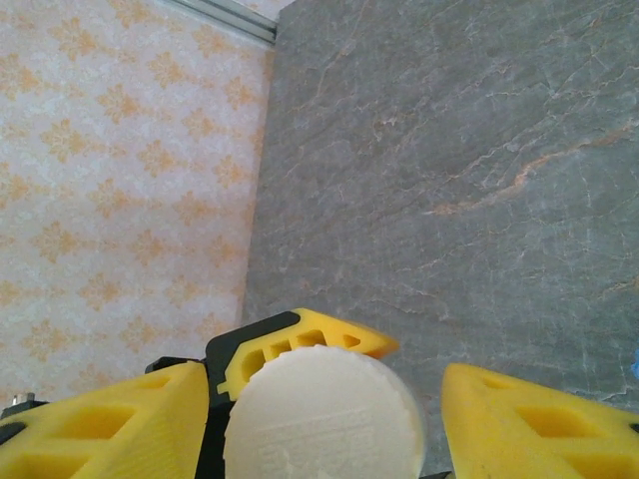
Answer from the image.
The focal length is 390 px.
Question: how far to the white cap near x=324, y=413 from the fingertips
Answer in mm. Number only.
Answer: 11

